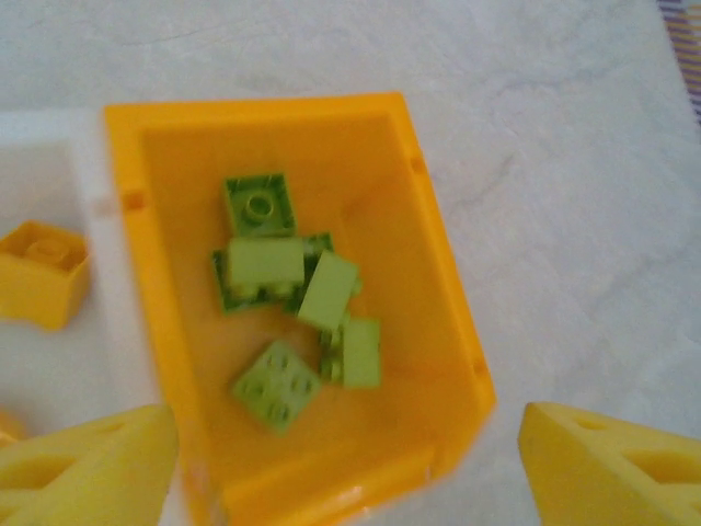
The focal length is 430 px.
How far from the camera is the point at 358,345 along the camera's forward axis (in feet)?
0.670

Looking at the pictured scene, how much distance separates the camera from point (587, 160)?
0.340m

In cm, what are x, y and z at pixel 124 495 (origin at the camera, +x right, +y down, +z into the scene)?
(-3.8, 4.0, 7.3)

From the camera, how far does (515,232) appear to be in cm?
29.9

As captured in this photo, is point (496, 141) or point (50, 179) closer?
point (50, 179)

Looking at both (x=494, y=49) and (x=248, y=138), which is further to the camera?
(x=494, y=49)

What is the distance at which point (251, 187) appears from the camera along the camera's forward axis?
212 mm

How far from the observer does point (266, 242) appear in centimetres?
18.4

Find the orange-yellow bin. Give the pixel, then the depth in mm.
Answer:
(444, 252), 180 mm

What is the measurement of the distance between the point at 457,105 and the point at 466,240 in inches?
3.85

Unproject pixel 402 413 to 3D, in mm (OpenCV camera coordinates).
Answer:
(31, 79, 227)

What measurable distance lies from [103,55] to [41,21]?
3.1 centimetres

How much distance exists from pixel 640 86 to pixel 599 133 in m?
0.084

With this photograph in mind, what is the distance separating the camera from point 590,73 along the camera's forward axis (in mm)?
362

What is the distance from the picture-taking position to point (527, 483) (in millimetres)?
265

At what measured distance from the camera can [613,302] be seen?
321 mm

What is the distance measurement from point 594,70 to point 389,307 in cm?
30.5

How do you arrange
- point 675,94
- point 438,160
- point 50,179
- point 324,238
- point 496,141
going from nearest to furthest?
point 50,179 < point 324,238 < point 438,160 < point 496,141 < point 675,94
